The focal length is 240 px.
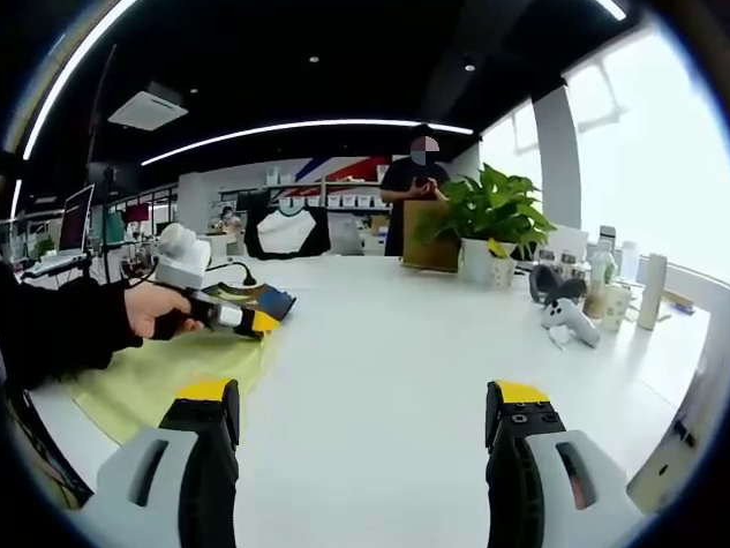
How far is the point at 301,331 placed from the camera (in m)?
0.348

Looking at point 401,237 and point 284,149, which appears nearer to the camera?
point 401,237

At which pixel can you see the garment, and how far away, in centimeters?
(261, 300), 44.8 centimeters

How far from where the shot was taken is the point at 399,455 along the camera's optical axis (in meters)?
0.141

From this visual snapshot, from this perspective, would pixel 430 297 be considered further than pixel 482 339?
Yes

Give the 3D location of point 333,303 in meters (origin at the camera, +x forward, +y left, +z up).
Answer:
(0.479, 0.062, -0.059)

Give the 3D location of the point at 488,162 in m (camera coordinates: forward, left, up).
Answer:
(3.379, -2.057, 1.862)

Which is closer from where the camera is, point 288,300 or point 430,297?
point 288,300

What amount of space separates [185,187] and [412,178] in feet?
20.325

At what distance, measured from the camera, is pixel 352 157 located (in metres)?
5.053

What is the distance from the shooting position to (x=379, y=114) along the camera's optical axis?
131.59 inches

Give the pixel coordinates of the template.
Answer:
[153, 377]

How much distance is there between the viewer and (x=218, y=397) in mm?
81

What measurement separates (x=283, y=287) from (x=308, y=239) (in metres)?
0.664

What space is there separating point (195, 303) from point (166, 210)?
713.3 cm

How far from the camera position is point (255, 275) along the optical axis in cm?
71.9

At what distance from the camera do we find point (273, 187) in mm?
4972

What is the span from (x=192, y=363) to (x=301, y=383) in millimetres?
141

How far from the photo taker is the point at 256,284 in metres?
0.613
